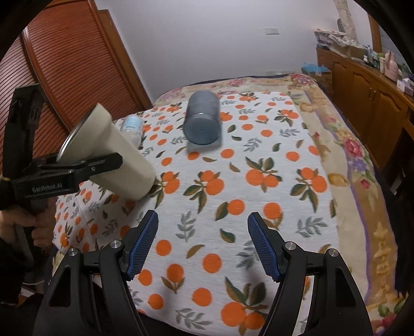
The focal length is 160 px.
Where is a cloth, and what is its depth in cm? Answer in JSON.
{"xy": [233, 194], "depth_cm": 19.4}
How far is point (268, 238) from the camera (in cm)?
8.0
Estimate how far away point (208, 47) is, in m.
1.591
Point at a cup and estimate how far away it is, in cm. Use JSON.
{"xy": [129, 170], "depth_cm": 18.4}
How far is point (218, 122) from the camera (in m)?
0.240
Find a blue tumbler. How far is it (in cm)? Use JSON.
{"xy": [203, 121], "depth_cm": 23.7}
